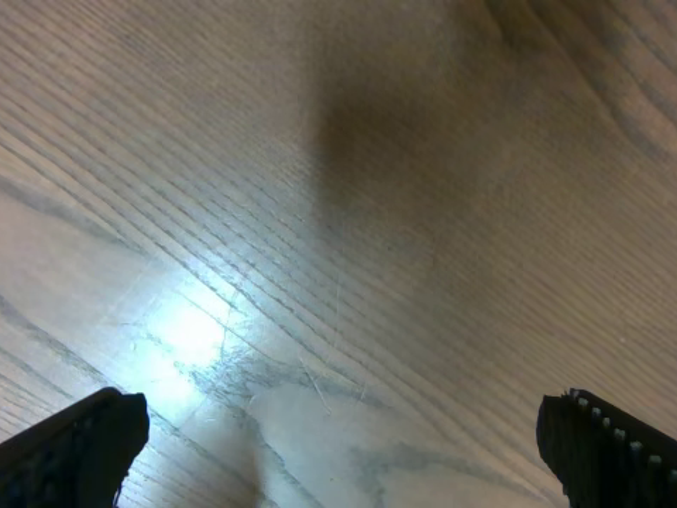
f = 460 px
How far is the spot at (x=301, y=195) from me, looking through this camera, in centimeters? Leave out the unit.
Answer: 22.1
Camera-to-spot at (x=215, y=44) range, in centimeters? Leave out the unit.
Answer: 20.8
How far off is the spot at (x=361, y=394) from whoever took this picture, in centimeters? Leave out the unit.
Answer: 23.9
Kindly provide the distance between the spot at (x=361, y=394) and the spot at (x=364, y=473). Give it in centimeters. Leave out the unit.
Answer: 4.6
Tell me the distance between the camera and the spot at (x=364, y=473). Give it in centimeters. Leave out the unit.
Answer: 24.7
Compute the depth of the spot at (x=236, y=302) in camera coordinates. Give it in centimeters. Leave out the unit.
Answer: 22.9
